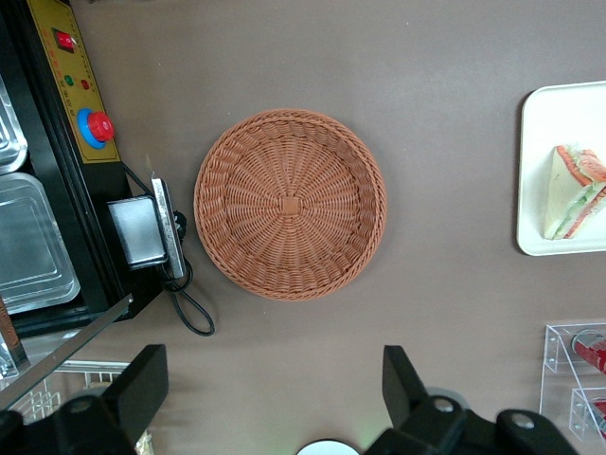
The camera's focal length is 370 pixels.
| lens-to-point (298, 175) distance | 58.0 cm. |
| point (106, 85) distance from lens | 57.6 cm. |
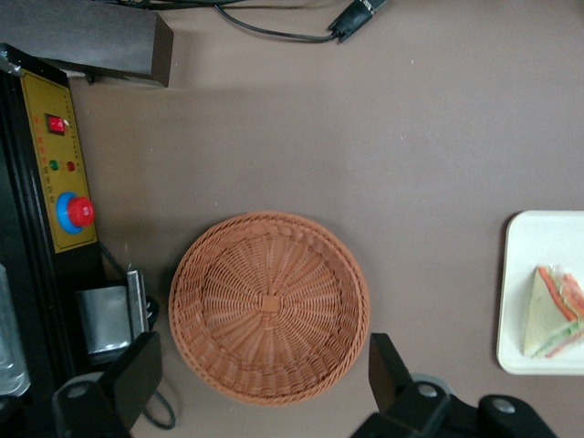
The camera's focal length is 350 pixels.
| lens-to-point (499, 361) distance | 57.4 cm. |
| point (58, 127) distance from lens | 47.6 cm. |
